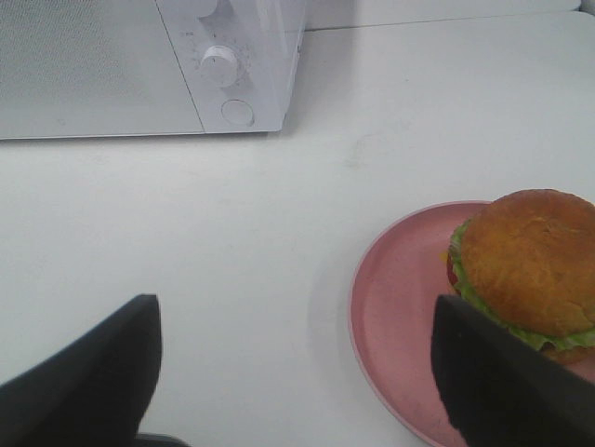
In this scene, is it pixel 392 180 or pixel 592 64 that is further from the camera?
pixel 592 64

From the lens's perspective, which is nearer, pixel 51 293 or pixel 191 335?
pixel 191 335

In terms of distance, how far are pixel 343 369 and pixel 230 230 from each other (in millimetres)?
179

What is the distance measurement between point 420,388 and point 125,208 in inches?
13.65

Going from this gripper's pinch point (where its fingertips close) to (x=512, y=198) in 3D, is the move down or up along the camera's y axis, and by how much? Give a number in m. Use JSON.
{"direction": "up", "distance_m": 0.036}

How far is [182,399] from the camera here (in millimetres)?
355

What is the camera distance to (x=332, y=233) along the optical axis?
442 mm

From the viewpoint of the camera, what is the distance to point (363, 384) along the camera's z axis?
34.4 centimetres

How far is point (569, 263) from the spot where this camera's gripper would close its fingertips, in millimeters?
225

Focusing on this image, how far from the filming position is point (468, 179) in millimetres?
464

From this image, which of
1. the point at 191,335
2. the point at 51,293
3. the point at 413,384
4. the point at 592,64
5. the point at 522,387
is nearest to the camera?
the point at 522,387

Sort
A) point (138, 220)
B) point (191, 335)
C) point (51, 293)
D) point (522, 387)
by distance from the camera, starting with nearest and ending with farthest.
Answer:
point (522, 387)
point (191, 335)
point (51, 293)
point (138, 220)

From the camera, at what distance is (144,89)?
0.507 meters

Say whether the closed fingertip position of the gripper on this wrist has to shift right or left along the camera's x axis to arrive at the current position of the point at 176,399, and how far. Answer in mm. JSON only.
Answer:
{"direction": "left", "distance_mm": 93}

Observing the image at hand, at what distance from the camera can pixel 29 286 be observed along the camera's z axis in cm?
44.9

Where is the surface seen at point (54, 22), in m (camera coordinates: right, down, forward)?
(-0.236, -0.177, 0.455)

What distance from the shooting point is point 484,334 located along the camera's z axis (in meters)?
0.096

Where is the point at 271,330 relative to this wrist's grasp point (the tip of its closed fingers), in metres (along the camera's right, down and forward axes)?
(-0.021, 0.071, 0.263)

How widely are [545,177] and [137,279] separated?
1.317ft

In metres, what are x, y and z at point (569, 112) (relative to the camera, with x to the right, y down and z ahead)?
(0.296, -0.101, 0.510)

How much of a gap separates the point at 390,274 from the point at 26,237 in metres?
0.378

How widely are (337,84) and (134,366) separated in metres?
0.545

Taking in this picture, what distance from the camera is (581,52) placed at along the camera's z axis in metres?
0.578

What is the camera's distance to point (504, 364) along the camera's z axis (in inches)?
3.40

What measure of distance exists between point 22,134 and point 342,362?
1.574ft

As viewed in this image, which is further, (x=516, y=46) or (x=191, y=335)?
(x=516, y=46)

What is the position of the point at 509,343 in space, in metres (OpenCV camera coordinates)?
(0.042, 0.028, 0.094)
